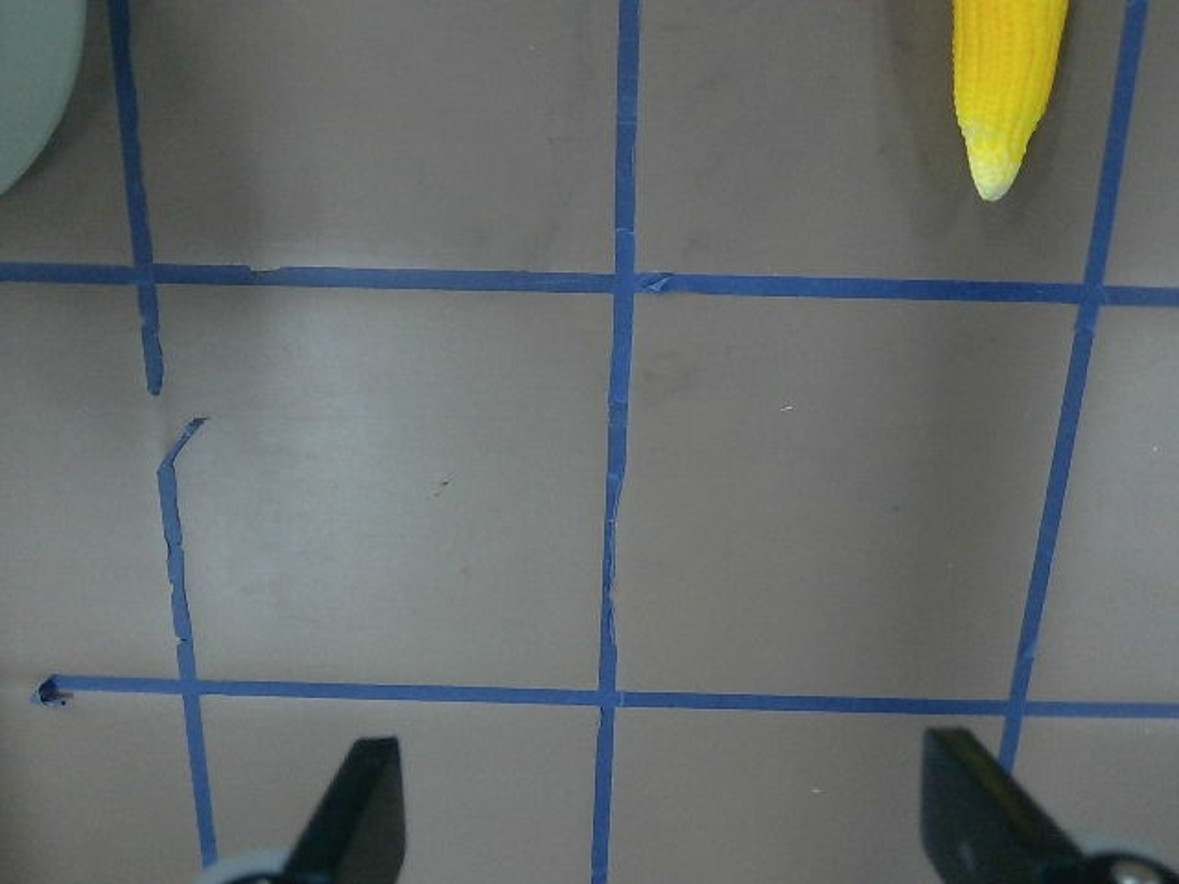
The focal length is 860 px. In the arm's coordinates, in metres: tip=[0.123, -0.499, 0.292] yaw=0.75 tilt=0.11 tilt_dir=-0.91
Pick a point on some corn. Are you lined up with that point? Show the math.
Corn: pixel (1004, 37)
Spot straight below the gripper: (624, 432)
Error right in the image ≈ 0.165 m
Error up in the image ≈ 0.178 m
Image right, in the arm's axes = (cos(yaw), sin(yaw)) = (cos(0.75), sin(0.75)) = (0.732, 0.682)
Image up, in the arm's axes = (-sin(yaw), cos(yaw)) = (-0.682, 0.732)
Move = error right × image right + error up × image up = 0.165 × (0.732, 0.682) + 0.178 × (-0.682, 0.732) = (-0.001, 0.243) m
Target = tip + move = (0.123, -0.499) + (-0.001, 0.243) = (0.122, -0.256) m
Distance to move = √((-0.001)² + 0.243²) = 0.243 m
Lined up (within 0.02 m)? 0.243 ≥ 0.02, so no
